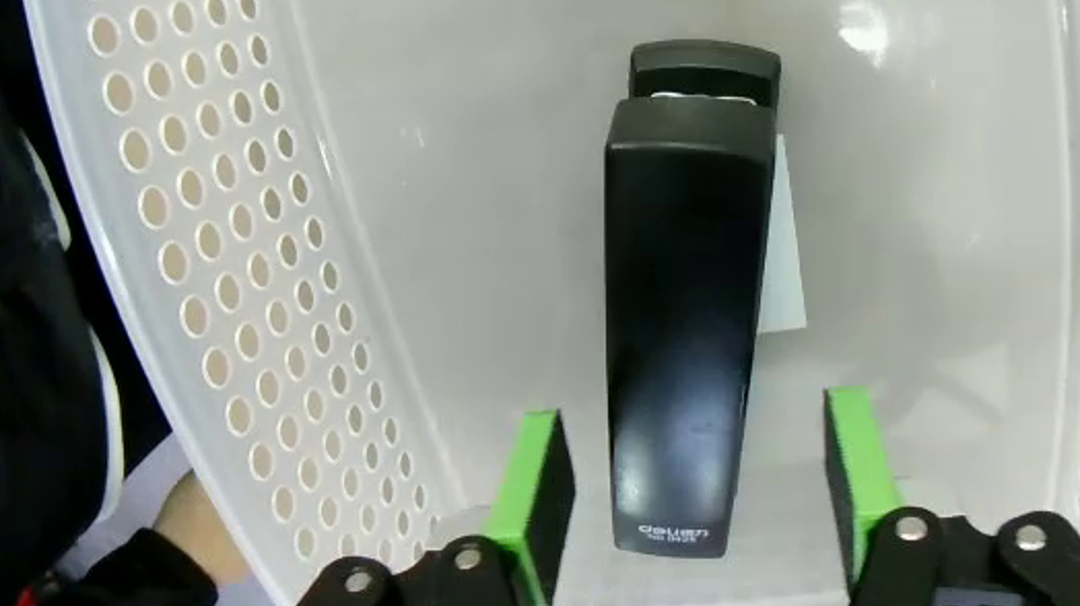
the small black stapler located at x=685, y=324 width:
1 inch
